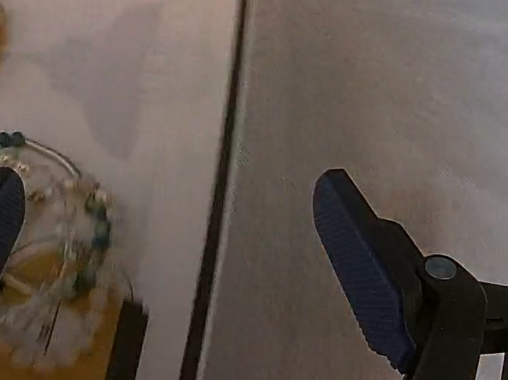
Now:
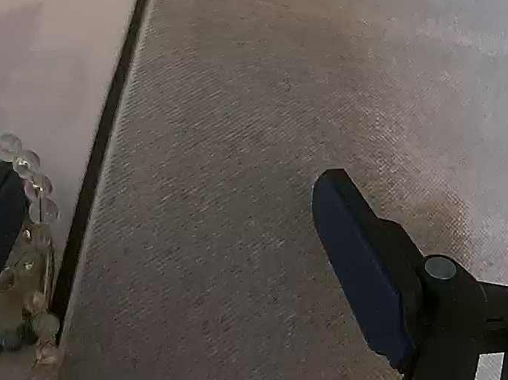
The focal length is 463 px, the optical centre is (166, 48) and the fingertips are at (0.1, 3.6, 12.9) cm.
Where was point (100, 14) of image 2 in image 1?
[213, 13]
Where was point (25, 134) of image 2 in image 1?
[164, 115]
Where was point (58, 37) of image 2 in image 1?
[181, 32]
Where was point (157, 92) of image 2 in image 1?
[267, 75]
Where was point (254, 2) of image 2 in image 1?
[329, 4]
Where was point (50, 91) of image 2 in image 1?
[183, 76]
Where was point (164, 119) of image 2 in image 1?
[273, 101]
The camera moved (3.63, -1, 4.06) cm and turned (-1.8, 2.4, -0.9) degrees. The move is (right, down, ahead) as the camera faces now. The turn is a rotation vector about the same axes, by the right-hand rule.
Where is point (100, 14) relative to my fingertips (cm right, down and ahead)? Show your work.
Same point in image 1: (213, 13)
Lens distortion: small
Corrected for the turn = (213, 13) rotated by (1.8, -2.4, 0.9) degrees = (194, -1)
Parallax in x = 194 - 100 = 94 px
Pixels from centre = 194 - 166 = 28 px
Depth = (focal length * move right - pixels from centre * move ahead) / parallax = (463 * 3.63 - 28 * 4.06) / 94 = (1680.69 - 113.68) / 94 = 1567.01 / 94 = 16.7 cm
Right of the camera = (x - centre x) * depth / focal length = (100 - 166) * 16.7 / 463 = -2.4 cm
Down from the camera = (y - centre y) * depth / focal length = (14 - 48) * 16.7 / 463 = -1.2 cm
Offset = (right, down, depth) - fingertips = (-2.4, -1.2, 16.7) - (0.1, 3.6, 12.9) = (-2.5, -4.8, 3.8) cm
Between the fingers? no
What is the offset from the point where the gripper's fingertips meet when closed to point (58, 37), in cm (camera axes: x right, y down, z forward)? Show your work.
Same point in image 1: (181, 32)
Lens distortion: small
Corrected for the turn = (181, 32) rotated by (1.8, -2.4, 0.9) degrees = (162, 18)
Parallax in x = 162 - 58 = 104 px
Pixels from centre = 162 - 166 = -4 px
Depth = (focal length * move right - pixels from centre * move ahead) / parallax = (463 * 3.63 - (-4) * 4.06) / 104 = (1680.69 - (-16.24)) / 104 = 1696.93 / 104 = 16.3 cm
Right of the camera = (x - centre x) * depth / focal length = (58 - 166) * 16.3 / 463 = -3.8 cm
Down from the camera = (y - centre y) * depth / focal length = (37 - 48) * 16.3 / 463 = -0.4 cm
Offset = (right, down, depth) - fingertips = (-3.8, -0.4, 16.3) - (0.1, 3.6, 12.9) = (-3.9, -4.0, 3.4) cm
Between the fingers? no
